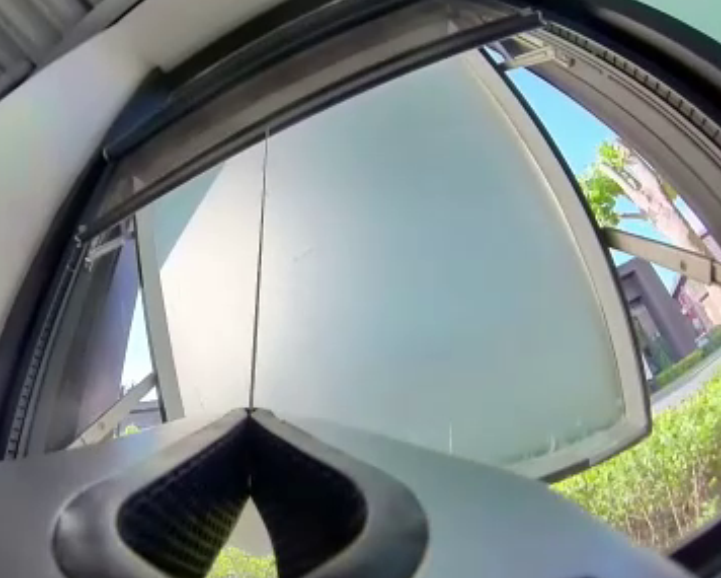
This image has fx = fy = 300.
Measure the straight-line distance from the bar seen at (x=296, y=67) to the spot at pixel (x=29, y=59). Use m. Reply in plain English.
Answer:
About 1.646 m apart.
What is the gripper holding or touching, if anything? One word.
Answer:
Cord
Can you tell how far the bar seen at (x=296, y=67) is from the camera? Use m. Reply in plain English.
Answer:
About 0.483 m from the camera.
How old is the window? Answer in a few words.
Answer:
Can't tell from the photo
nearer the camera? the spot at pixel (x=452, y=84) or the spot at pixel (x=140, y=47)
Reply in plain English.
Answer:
Closer: the spot at pixel (x=452, y=84)
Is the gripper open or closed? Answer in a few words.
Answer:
Closed at the tips
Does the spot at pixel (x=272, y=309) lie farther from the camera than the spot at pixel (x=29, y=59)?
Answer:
No.
